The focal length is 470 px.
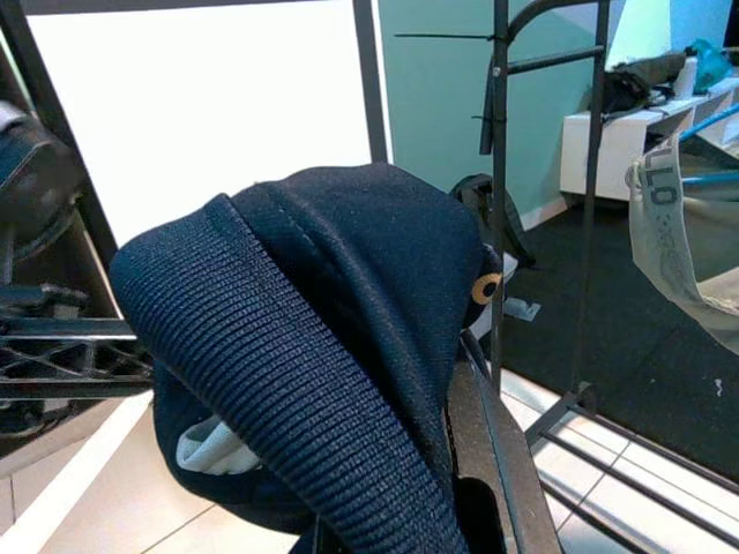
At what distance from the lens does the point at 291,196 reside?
2.93 inches

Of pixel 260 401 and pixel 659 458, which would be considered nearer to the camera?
pixel 260 401

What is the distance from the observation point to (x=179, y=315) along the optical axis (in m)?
0.064

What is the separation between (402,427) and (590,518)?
87.3cm

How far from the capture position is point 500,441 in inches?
2.88

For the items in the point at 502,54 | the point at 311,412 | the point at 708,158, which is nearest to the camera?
the point at 311,412

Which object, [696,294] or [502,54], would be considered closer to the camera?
[696,294]

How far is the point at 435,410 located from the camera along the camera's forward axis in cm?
6.7

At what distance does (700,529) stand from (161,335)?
1051mm

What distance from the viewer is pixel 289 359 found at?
0.063 metres

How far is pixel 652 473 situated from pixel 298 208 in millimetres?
1083

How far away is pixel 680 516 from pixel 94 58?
1.376 meters

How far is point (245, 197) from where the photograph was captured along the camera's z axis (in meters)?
0.077

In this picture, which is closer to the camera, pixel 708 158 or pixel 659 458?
pixel 708 158

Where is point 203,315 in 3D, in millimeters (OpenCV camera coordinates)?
(-23, 6, 64)

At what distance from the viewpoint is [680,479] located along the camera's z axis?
0.888m

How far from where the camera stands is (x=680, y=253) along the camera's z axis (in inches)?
16.32

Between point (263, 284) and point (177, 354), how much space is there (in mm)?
15

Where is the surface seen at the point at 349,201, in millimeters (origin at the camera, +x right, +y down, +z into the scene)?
(-3, -12, 80)

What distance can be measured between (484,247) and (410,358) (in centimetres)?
4.7

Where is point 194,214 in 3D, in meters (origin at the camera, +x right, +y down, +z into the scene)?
(-0.028, -0.009, 0.075)

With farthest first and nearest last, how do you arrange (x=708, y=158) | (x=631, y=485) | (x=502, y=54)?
(x=631, y=485)
(x=502, y=54)
(x=708, y=158)

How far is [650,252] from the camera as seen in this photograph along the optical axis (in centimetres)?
43.3
